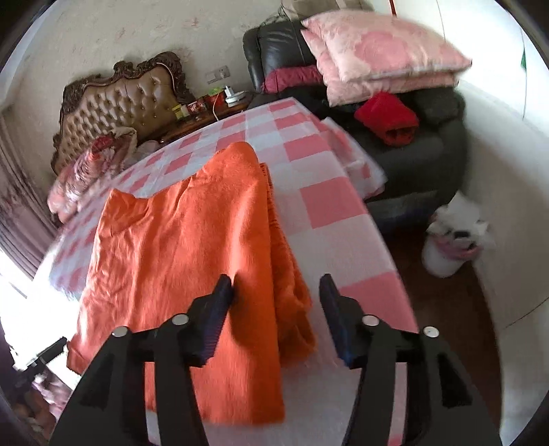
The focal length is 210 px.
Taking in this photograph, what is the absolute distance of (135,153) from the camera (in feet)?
4.03

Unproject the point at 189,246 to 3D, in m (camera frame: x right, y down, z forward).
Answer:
(-0.066, 0.014, 0.152)

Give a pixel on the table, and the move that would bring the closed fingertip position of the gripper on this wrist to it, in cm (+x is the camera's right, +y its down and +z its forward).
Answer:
(336, 212), offset (4.9, -4.9, 4.4)

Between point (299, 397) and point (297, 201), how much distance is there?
0.16 m

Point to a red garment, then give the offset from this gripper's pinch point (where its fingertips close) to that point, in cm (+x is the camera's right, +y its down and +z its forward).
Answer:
(388, 117), offset (34.2, -37.5, 38.9)

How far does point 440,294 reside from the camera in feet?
2.07

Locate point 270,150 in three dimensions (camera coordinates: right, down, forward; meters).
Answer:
(-0.007, -0.106, 0.277)

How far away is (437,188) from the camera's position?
60.5cm

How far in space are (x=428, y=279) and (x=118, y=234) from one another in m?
0.97

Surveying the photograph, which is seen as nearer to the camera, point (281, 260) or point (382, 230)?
point (281, 260)

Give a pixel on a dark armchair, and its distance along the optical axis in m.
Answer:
(429, 151), 0.523 m

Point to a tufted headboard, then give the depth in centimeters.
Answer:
(120, 102), 109.7 centimeters

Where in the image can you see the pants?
(182, 240)

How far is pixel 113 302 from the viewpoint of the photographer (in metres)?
0.16

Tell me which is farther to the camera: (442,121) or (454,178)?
(454,178)

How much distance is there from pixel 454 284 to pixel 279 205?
34.96 inches

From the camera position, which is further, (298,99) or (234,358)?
(298,99)

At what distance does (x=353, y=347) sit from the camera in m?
0.06

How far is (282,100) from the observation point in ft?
1.43

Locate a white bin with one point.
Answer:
[452,246]

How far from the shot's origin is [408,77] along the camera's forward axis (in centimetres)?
45.6

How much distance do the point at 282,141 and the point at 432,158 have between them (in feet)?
1.86

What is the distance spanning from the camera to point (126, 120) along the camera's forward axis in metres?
1.22
